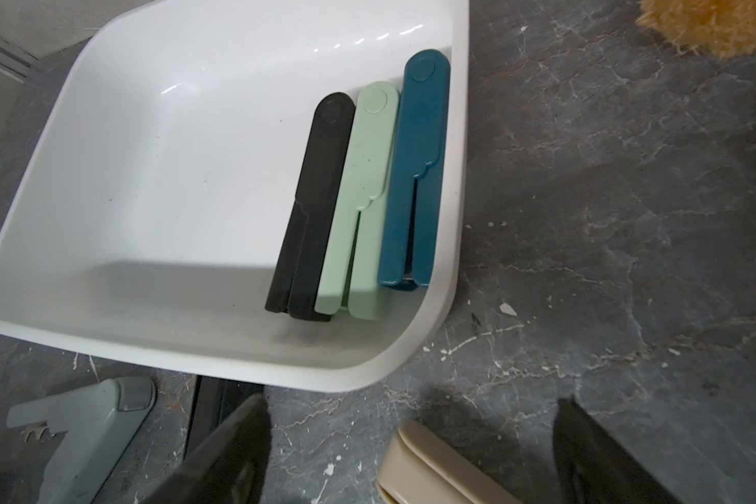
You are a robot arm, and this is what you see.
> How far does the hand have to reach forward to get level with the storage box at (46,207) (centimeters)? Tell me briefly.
Around 18 cm to go.
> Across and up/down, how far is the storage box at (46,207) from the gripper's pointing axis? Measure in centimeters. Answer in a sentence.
In the end effector's frame, pointing the fingers straight at the storage box at (46,207) calls for a shift of 29 cm left and 3 cm down.
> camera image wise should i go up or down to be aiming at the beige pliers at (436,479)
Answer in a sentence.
Go down to aim at the beige pliers at (436,479).
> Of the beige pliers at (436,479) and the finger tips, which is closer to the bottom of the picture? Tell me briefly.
The beige pliers at (436,479) is closer to the bottom edge than the finger tips.
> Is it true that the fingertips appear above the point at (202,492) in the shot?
Yes.
